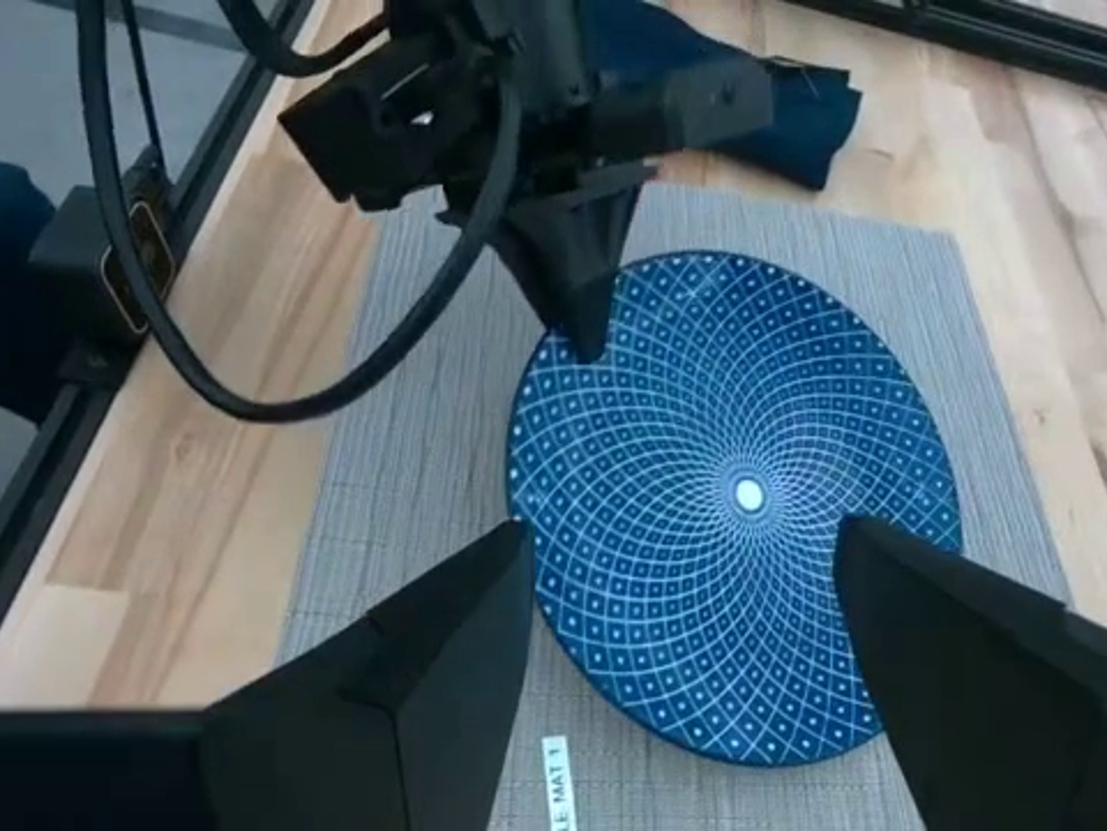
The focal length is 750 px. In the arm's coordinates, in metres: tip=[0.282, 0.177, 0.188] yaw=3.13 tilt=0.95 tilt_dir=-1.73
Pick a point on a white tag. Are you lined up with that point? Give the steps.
White tag: at (554, 742)
Spot straight below the gripper: (527, 758)
Gap right in the image ≈ 0.009 m
Gap up in the image ≈ 0.006 m
Image right, in the arm's axes = (cos(yaw), sin(yaw)) = (cos(3.13), sin(3.13)) = (-1.000, 0.012)
Image up, in the arm's axes = (-sin(yaw), cos(yaw)) = (-0.012, -1.000)
Move = gap right × image right + gap up × image up = 0.009 × (-1.000, 0.012) + 0.006 × (-0.012, -1.000) = (-0.009, -0.006) m
New position = tip + move = (0.282, 0.177) + (-0.009, -0.006) = (0.273, 0.171) m
Distance to move = √((-0.009)² + (-0.006)²) = 0.011 m
Lined up (within 0.02 m)? 0.011 < 0.02, so yes
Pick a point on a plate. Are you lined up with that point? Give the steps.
Plate: at (704, 446)
Spot straight below the gripper: (527, 758)
Gap right in the image ≈ 0.073 m
Gap up in the image ≈ 0.137 m
Image right, in the arm's axes = (cos(yaw), sin(yaw)) = (cos(3.13), sin(3.13)) = (-1.000, 0.012)
Image up, in the arm's axes = (-sin(yaw), cos(yaw)) = (-0.012, -1.000)
Move = gap right × image right + gap up × image up = 0.073 × (-1.000, 0.012) + 0.137 × (-0.012, -1.000) = (-0.075, -0.136) m
New position = tip + move = (0.282, 0.177) + (-0.075, -0.136) = (0.207, 0.041) m
Distance to move = √((-0.075)² + (-0.136)²) = 0.155 m
Lined up (within 0.02 m)? 0.155 ≥ 0.02, so no
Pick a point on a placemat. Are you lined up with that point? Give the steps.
Placemat: at (411, 497)
Spot straight below the gripper: (527, 758)
Gap right in the image ≈ -0.057 m
Gap up in the image ≈ 0.100 m
Image right, in the arm's axes = (cos(yaw), sin(yaw)) = (cos(3.13), sin(3.13)) = (-1.000, 0.012)
Image up, in the arm's axes = (-sin(yaw), cos(yaw)) = (-0.012, -1.000)
Move = gap right × image right + gap up × image up = -0.057 × (-1.000, 0.012) + 0.100 × (-0.012, -1.000) = (0.056, -0.101) m
New position = tip + move = (0.282, 0.177) + (0.056, -0.101) = (0.338, 0.076) m
Distance to move = √(0.056² + (-0.101)²) = 0.115 m
Lined up (within 0.02 m)? 0.115 ≥ 0.02, so no
